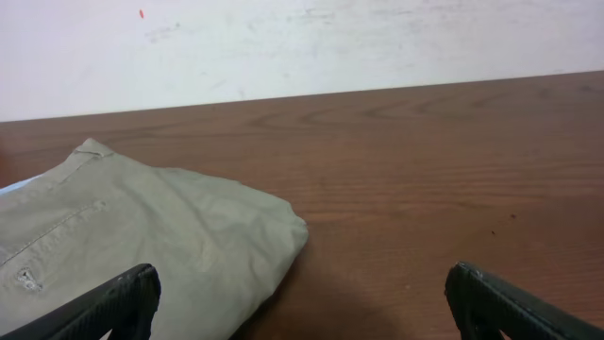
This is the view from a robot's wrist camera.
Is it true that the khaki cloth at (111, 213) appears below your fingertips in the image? No.
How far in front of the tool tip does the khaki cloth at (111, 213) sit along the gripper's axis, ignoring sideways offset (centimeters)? About 13.3 centimeters.
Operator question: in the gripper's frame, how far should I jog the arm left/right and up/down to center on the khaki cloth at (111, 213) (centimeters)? Go 15.5 centimeters left and 6.7 centimeters down.
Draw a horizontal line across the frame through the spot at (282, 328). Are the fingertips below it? No.
